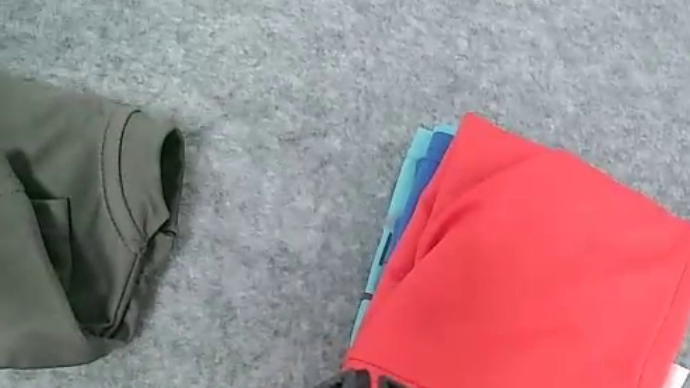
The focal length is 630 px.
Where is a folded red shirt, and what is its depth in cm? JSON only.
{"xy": [540, 301], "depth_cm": 30.0}
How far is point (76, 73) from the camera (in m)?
0.305
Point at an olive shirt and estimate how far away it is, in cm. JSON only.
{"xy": [37, 230], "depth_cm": 28.7}
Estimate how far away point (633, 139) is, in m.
0.423
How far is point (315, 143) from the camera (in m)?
0.341
